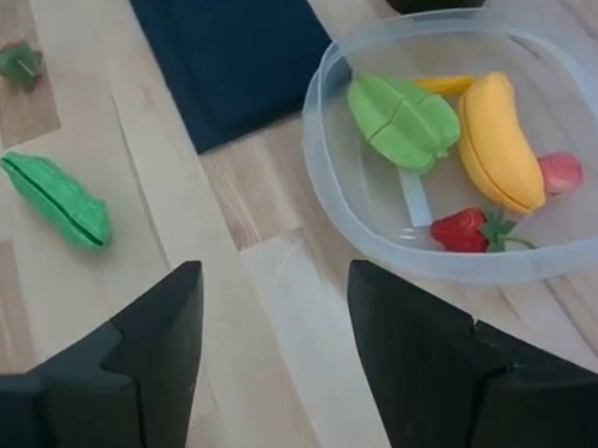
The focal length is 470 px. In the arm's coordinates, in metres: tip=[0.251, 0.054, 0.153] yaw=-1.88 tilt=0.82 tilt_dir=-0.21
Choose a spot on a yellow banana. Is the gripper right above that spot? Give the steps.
Yellow banana: at (497, 142)
Spot straight below the gripper: (284, 366)
Error right in the image: about 0.131 m
Error up in the image: about 0.119 m
Image right, in the arm's axes = (cos(yaw), sin(yaw)) = (cos(-1.88), sin(-1.88)) = (-0.304, -0.953)
Image up, in the arm's axes = (-sin(yaw), cos(yaw)) = (0.953, -0.304)
Move = error right * image right + error up * image up = 0.131 * (-0.304, -0.953) + 0.119 * (0.953, -0.304) = (0.074, -0.161) m
New position = tip + move = (0.251, 0.054) + (0.074, -0.161) = (0.325, -0.107) m
Length of the move = sqrt(0.074^2 + (-0.161)^2) = 0.177 m
Lined up (within 0.02 m)? 0.177 >= 0.02, so no
